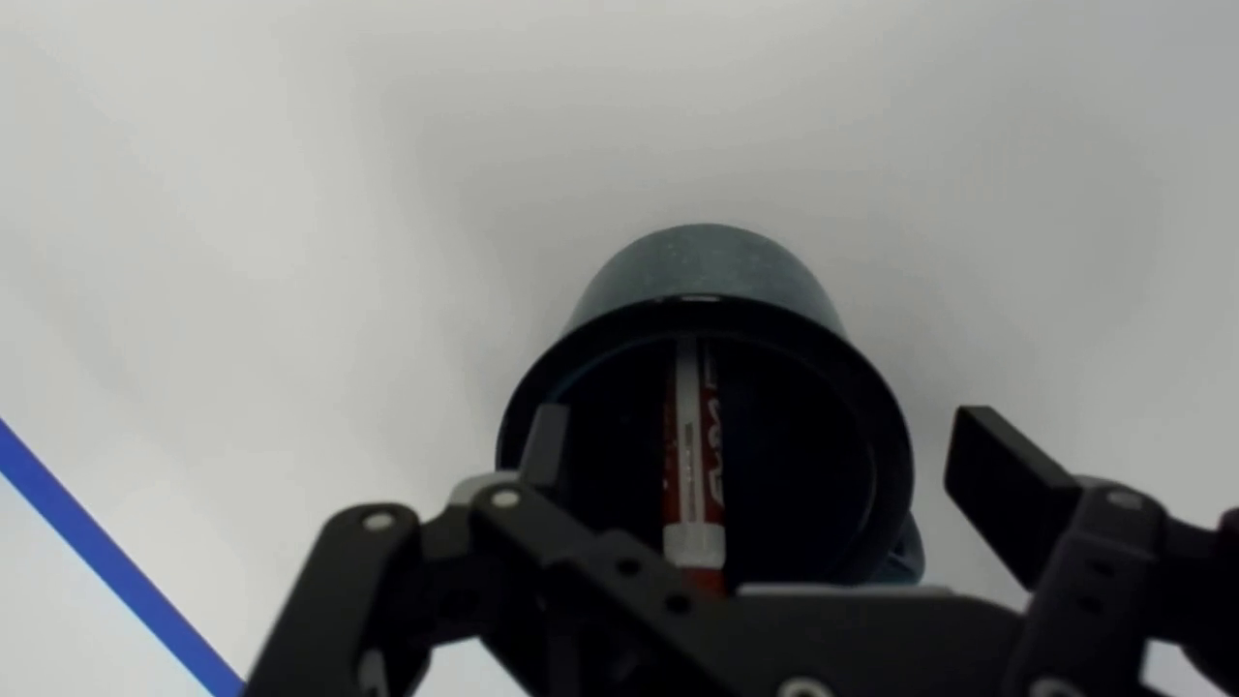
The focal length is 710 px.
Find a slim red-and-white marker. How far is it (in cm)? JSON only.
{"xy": [694, 540], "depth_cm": 18.0}
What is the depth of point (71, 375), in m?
0.296
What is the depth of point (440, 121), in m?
0.235
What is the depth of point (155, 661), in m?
0.362
